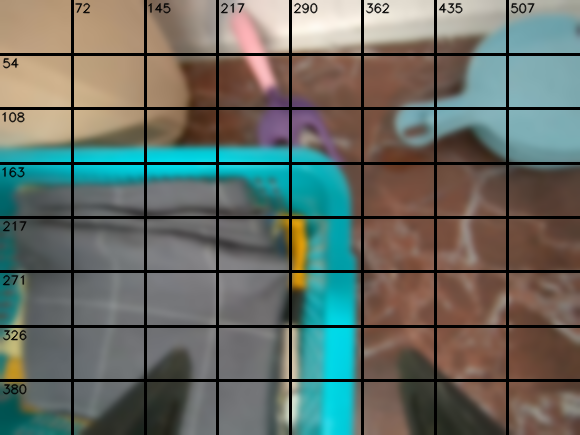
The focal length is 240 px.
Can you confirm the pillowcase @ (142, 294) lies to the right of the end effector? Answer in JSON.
{"answer": false}

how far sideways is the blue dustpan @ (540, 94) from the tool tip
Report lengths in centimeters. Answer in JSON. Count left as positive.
{"left_cm": -23.4}

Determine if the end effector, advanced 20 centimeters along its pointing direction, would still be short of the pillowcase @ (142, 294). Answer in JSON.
{"answer": false}

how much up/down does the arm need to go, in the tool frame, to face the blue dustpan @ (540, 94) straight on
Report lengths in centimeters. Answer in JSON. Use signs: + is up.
{"up_cm": 8.3}

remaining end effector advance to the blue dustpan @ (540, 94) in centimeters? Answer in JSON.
{"answer_cm": 19.9}

